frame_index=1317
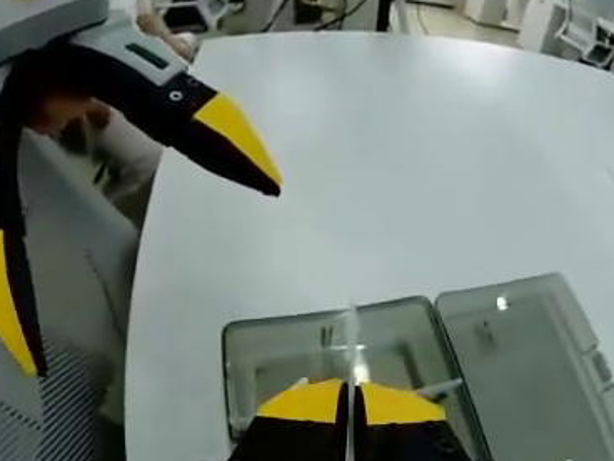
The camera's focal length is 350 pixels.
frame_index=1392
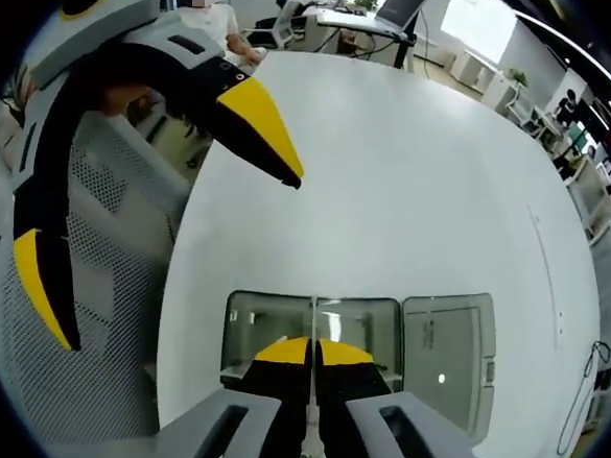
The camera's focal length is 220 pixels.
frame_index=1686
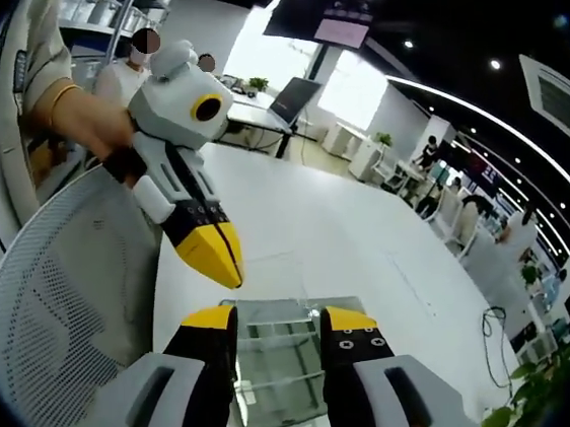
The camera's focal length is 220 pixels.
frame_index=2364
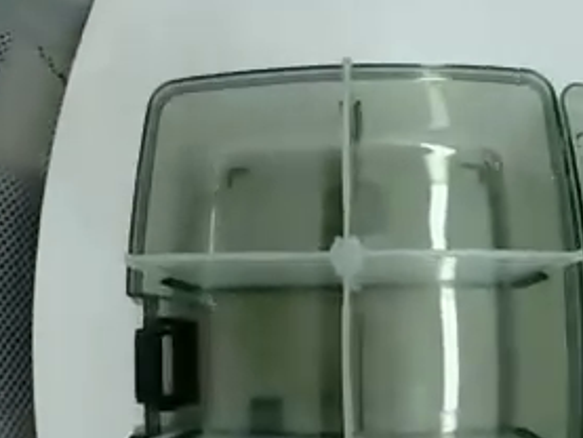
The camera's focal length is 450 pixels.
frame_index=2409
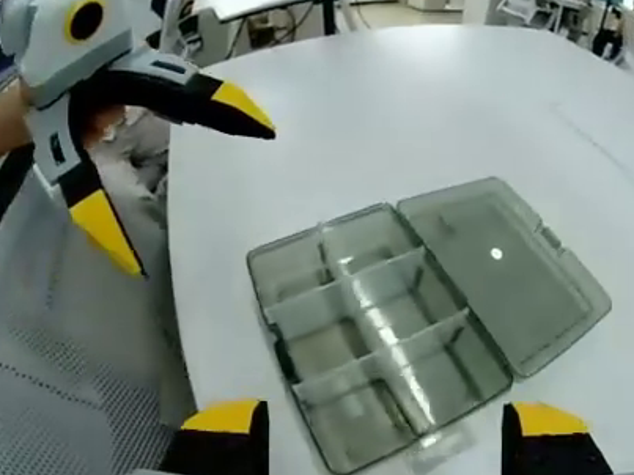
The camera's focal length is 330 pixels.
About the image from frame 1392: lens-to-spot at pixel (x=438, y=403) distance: 11.3 centimeters
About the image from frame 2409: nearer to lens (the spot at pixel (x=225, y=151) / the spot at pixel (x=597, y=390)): the spot at pixel (x=597, y=390)
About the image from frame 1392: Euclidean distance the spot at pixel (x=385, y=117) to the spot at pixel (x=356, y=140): 10.1 centimeters
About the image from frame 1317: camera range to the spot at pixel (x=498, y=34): 327.9 centimeters
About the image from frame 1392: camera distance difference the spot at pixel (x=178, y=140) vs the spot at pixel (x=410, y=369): 115.4 centimeters
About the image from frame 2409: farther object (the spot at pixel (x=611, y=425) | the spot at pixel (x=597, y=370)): the spot at pixel (x=597, y=370)
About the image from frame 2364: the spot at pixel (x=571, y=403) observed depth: 9.3 centimeters
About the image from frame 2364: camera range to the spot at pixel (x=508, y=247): 13.9 centimeters
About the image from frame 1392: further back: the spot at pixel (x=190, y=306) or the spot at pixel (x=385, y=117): the spot at pixel (x=385, y=117)
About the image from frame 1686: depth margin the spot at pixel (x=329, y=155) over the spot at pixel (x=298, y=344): 423.4 centimeters
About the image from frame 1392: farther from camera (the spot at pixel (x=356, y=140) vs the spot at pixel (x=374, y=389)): the spot at pixel (x=356, y=140)
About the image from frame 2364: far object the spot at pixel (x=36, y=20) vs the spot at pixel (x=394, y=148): the spot at pixel (x=36, y=20)
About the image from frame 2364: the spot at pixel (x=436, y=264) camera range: 10.8 centimeters
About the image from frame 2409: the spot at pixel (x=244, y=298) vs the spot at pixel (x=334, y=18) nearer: the spot at pixel (x=244, y=298)
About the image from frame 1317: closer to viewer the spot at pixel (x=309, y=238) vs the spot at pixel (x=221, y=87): the spot at pixel (x=309, y=238)
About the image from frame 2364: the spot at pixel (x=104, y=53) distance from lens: 20.0 centimeters
